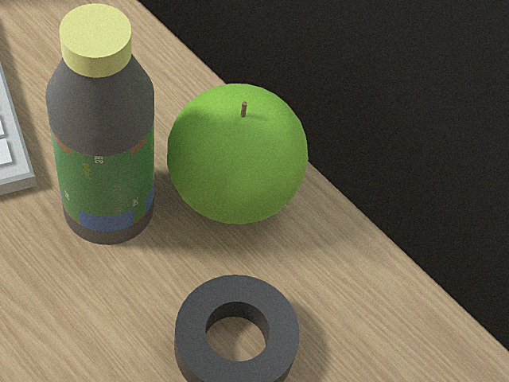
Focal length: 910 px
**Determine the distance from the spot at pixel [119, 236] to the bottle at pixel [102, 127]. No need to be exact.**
approximately 10cm

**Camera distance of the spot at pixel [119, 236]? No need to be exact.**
approximately 49cm

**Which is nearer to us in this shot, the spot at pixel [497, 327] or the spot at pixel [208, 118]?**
the spot at pixel [208, 118]

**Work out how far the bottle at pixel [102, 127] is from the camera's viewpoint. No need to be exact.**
approximately 41cm

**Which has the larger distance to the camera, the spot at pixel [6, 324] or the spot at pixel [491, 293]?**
the spot at pixel [491, 293]

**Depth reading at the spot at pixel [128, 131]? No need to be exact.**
approximately 41cm

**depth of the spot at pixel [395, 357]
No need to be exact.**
approximately 47cm

